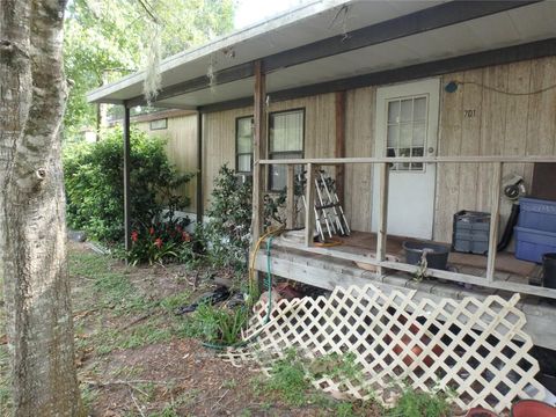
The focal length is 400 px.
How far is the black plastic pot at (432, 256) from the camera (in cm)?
331.8
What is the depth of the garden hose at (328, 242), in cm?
442.4
